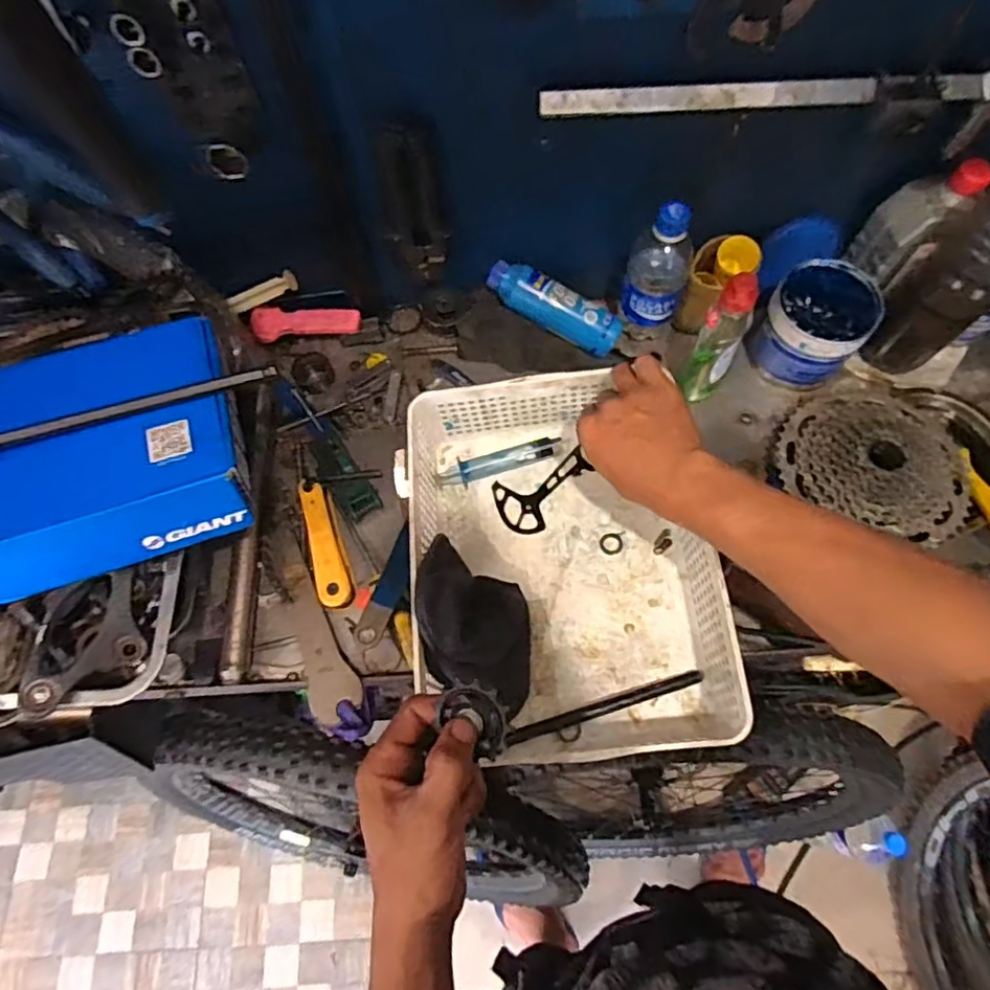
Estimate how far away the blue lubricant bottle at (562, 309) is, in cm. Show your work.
Edges: (489, 271), (617, 341)
True size: about 15.9 cm
Size in the image = sqrt((617 - 489)^2 + (341 - 271)^2) = 146 px
Focal length: about 630 px
Depth = focal length * true size / size in the image = 630 * 15.9 / 146 = 68.6 cm
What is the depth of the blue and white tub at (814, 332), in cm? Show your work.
Edges: (858, 269), (766, 378)
True size: about 15.2 cm
Size in the image = sqrt((858 - 766)^2 + (378 - 269)^2) = 143 px
Depth = focal length * true size / size in the image = 630 * 15.2 / 143 = 67.0 cm
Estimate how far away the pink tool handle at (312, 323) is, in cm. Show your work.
Edges: (249, 325), (361, 325)
True size: about 12.7 cm
Size in the image = 361 - 249 = 112 px
Depth = focal length * true size / size in the image = 630 * 12.7 / 112 = 71.4 cm
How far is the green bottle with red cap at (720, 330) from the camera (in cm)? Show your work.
Edges: (748, 273), (690, 403)
True size: about 14.3 cm
Size in the image = sqrt((748 - 690)^2 + (403 - 273)^2) = 142 px
Depth = focal length * true size / size in the image = 630 * 14.3 / 142 = 63.4 cm
